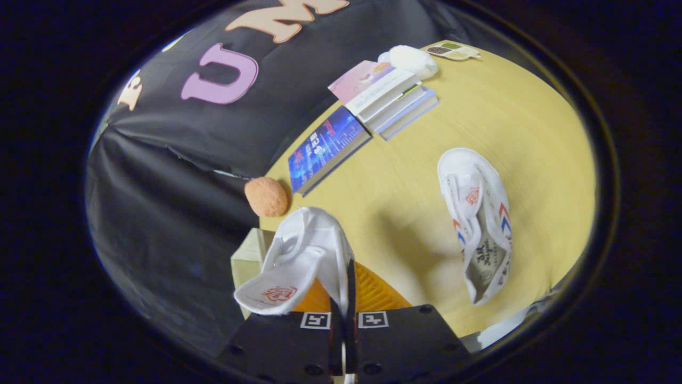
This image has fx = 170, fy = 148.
Tell me the distance between the point at (217, 146) and the table at (405, 181). Answer in inches. Digits only.
31

How much distance lies between the point at (412, 217) and the point at (342, 100), point to point? Answer in inches. Digits only.
13

The brown ball at (266, 196) is it farther from camera than the point at (217, 146)?
No

What's the camera's distance to the table at (405, 181)? Answer in inches. Digits only.
12

Can you tell how far the point at (434, 256) is from the camera? Answer in inches. Digits only.
9

What distance separates the point at (412, 217) from the camera? Answer in inches. Digits only.
11

Depth reading at the point at (433, 290)? Answer in inches. Digits only.
8

Are the camera and the point at (237, 144) more than 20 inches apart?
Yes

